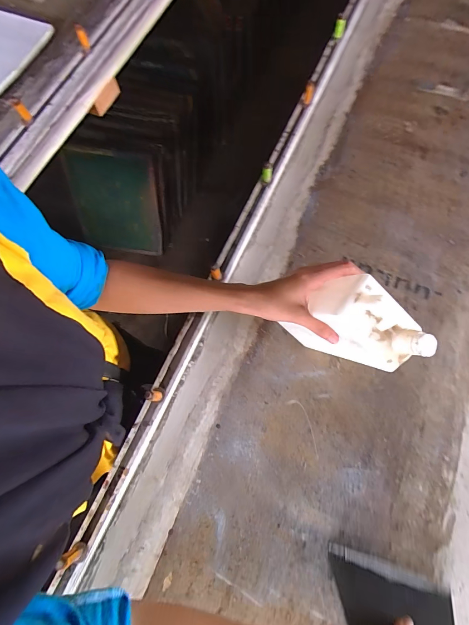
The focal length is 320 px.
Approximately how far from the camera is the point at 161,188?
47.92 inches

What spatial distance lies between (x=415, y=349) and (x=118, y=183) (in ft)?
3.988

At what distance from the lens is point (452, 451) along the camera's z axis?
0.465 metres

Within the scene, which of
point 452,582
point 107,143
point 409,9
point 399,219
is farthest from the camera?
point 107,143

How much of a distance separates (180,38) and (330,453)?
154.6 cm

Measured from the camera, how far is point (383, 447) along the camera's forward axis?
0.468 m

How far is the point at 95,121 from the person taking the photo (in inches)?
43.02

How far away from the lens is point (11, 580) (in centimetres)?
19.4

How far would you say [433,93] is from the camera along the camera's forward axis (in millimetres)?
683

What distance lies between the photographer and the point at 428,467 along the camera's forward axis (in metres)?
0.460

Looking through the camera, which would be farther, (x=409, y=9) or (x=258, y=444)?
(x=409, y=9)

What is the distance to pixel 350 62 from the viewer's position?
0.724 meters

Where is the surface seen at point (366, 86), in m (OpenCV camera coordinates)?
(0.290, -0.498, 0.696)

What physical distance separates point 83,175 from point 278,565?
1290 mm

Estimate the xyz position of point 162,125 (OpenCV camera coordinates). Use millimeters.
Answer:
(-258, -676, 1140)

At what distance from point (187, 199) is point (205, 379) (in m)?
1.067

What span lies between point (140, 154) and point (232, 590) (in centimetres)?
121.6

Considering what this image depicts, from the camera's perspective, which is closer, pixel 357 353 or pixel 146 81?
pixel 357 353

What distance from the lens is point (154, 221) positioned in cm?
130.2

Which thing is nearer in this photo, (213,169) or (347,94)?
(347,94)

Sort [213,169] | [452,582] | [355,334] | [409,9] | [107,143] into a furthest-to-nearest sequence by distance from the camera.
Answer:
1. [213,169]
2. [107,143]
3. [409,9]
4. [452,582]
5. [355,334]

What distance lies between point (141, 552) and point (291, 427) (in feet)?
0.881

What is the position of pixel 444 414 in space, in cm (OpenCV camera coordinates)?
(32.1, 15.6, 48.2)
